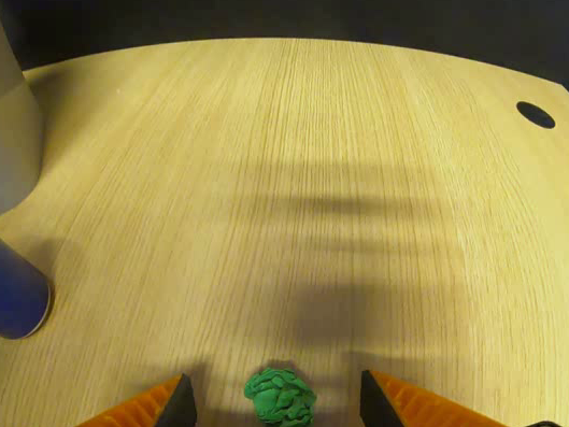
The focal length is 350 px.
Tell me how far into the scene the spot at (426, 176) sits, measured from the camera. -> 24.4 cm
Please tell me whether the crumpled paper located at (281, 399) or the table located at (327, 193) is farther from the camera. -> The table
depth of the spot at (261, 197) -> 23.3 cm
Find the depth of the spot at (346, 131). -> 27.7 cm
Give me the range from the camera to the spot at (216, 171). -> 25.0 cm
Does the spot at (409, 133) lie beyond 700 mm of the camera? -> No
